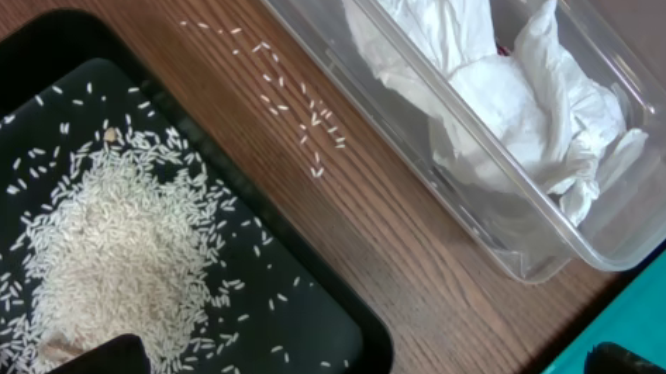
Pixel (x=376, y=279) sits 29.1 centimetres from the camera.
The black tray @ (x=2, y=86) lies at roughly 28.5 centimetres from the camera.
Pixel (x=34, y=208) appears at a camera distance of 27.7 centimetres.
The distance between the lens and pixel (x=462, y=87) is 26.9 centimetres.
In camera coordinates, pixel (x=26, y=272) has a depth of 27.1 centimetres.
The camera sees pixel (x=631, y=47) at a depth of 32.5 centimetres.
